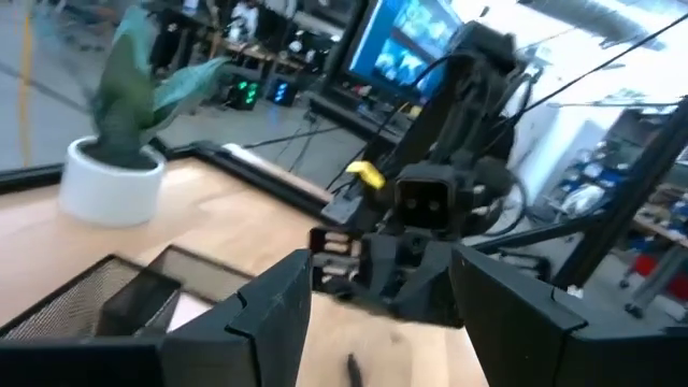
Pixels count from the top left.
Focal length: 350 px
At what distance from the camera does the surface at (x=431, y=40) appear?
Its depth is about 135.0 centimeters.
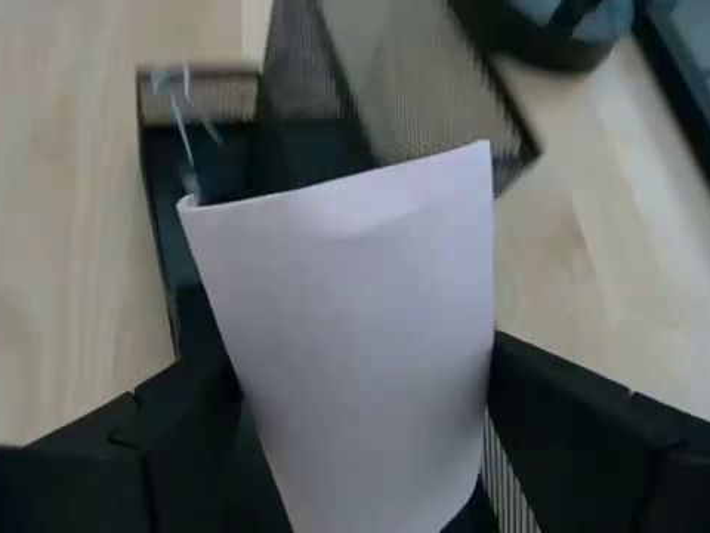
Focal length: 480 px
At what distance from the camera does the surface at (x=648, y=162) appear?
Its depth is about 32.0 centimeters.
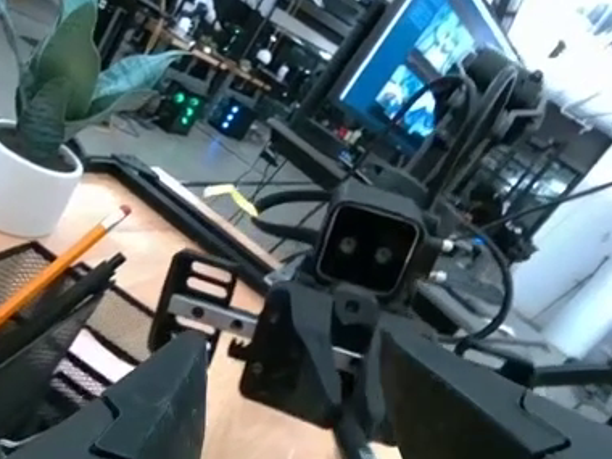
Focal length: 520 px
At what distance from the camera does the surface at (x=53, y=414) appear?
Its depth is about 29.4 centimeters.
